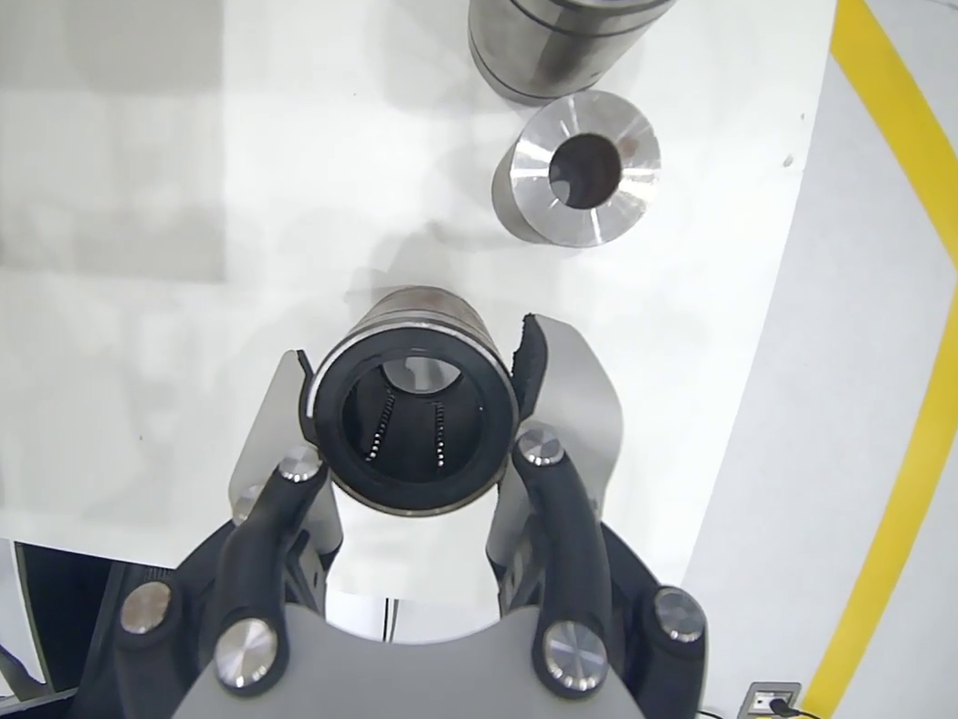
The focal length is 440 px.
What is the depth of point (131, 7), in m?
0.148
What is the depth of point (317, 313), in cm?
17.3
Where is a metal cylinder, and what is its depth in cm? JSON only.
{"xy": [576, 181], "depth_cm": 11.1}
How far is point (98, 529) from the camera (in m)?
0.208
